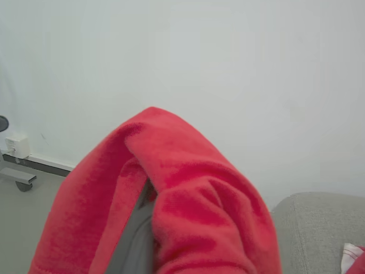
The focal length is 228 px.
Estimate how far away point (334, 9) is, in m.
0.462
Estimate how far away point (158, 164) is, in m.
0.082
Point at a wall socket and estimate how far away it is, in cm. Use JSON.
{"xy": [17, 145], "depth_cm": 94.9}
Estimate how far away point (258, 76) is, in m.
0.572
